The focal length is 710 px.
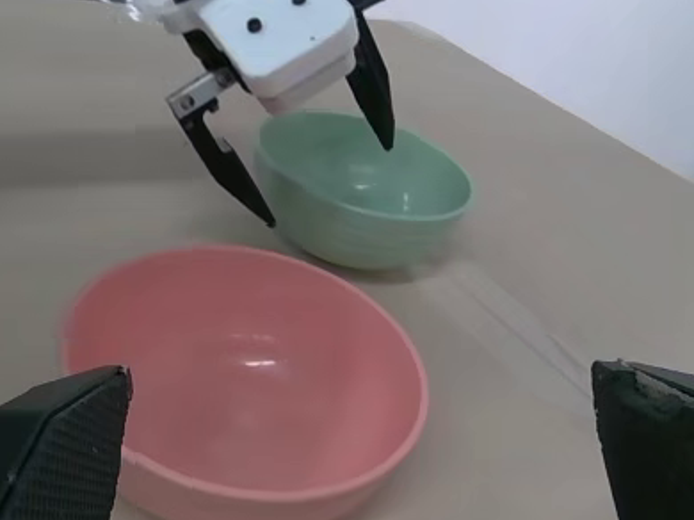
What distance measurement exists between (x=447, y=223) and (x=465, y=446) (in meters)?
0.127

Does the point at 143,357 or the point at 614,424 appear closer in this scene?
the point at 614,424

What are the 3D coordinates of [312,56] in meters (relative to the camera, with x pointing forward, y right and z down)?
(0.287, -0.014, -0.082)

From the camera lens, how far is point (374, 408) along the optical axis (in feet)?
0.964

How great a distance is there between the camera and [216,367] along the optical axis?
29.9 centimetres

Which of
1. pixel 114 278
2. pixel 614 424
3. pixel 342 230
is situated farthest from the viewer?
pixel 342 230

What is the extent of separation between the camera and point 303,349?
0.314m

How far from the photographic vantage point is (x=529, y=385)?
0.373m

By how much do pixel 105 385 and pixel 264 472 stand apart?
18.7cm

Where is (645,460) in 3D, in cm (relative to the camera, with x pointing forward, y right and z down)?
(8.5, 3.6, 2.4)

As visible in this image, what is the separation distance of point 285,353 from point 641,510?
0.237 metres

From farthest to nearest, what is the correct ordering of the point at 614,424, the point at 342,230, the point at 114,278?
the point at 342,230 > the point at 114,278 > the point at 614,424

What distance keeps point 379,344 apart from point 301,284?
0.145ft

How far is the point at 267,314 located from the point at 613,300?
0.269m

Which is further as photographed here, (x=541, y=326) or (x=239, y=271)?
(x=541, y=326)

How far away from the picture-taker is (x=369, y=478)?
224 mm

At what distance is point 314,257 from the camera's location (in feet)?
1.332

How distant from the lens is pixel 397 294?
0.404m

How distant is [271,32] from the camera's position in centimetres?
28.7

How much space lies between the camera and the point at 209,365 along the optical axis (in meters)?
0.298

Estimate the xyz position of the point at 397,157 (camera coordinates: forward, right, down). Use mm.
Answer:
(477, 33, -68)

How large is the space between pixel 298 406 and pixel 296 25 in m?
0.157
